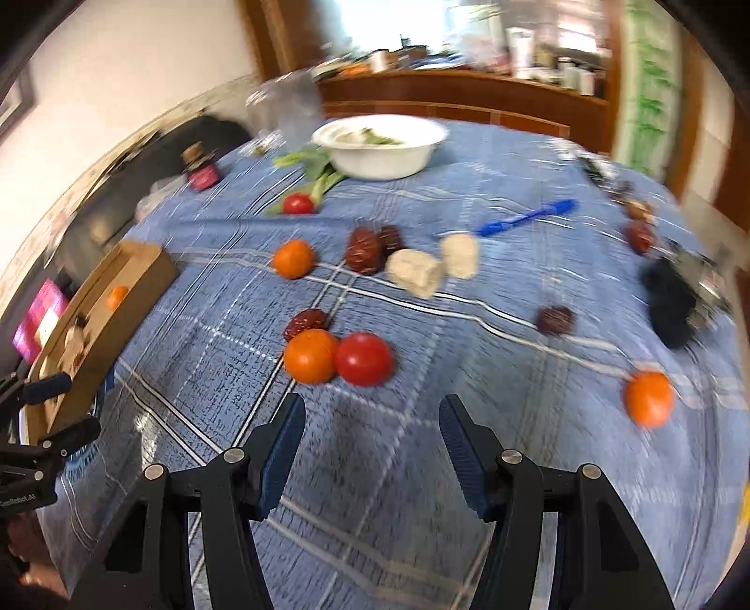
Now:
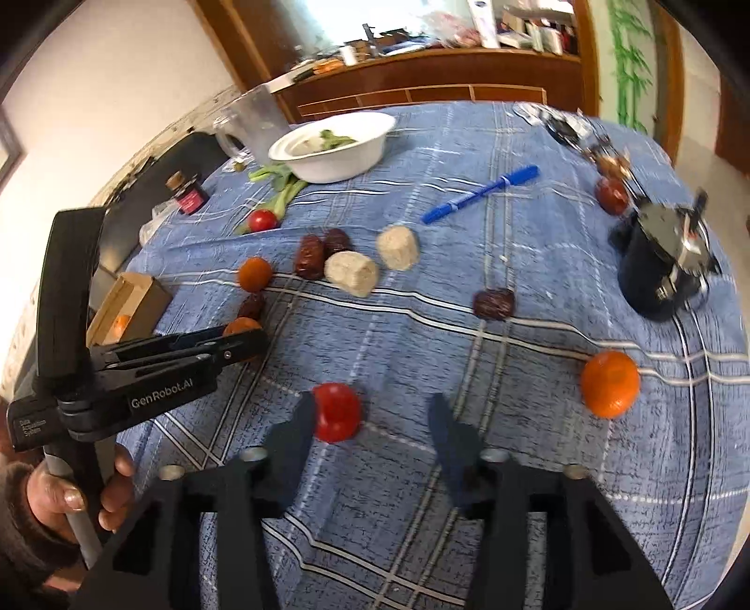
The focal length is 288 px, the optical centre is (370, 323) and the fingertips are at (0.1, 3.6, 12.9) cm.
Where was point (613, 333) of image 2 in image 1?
[647, 357]
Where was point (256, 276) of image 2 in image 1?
[297, 261]
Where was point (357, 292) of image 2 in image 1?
[422, 293]
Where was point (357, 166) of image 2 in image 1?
[403, 168]
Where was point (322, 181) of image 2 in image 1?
[365, 177]
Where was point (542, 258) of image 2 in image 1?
[586, 284]
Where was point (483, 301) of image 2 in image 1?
[548, 316]
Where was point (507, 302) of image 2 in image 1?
[566, 320]
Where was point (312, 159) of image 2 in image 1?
[358, 153]
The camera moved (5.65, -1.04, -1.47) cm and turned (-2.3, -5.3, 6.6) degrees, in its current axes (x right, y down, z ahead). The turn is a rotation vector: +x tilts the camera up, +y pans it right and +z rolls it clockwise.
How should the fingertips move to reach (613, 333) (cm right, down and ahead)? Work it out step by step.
Same point in image 1: (647, 357)
Lens distortion: too large to triangulate
Depth: about 12.5 cm
Right of the camera: about 14.3 cm
Down from the camera: about 0.6 cm
Offset = (right, down, depth) - fingertips = (14.3, 0.6, 12.5) - (0.1, 3.6, 12.9) = (14.2, -3.0, -0.4) cm
Between the fingers? no
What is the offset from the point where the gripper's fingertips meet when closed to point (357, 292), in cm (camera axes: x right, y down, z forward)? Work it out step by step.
Same point in image 1: (422, 293)
Lens distortion: small
Without the rotation = (422, 293) rotated by (2.3, 5.3, -6.6) degrees = (446, 273)
Disparity in x = 446 - 357 = 89 px
Pixels from centre = 446 - 370 = 76 px
Depth = (focal length * move right - pixels from centre * move ahead) / disparity = (288 * 5.65 - 76 * (-1.47)) / 89 = (1627.2 - (-111.72)) / 89 = 1738.92 / 89 = 19.5 cm
Right of the camera = (x - centre x) * depth / focal length = (357 - 370) * 19.5 / 288 = -0.9 cm
Down from the camera = (y - centre y) * depth / focal length = (292 - 323) * 19.5 / 288 = -2.1 cm
Offset = (right, down, depth) - fingertips = (-0.9, -2.1, 19.5) - (0.1, 3.6, 12.9) = (-1.0, -5.7, 6.6) cm
Between the fingers? no
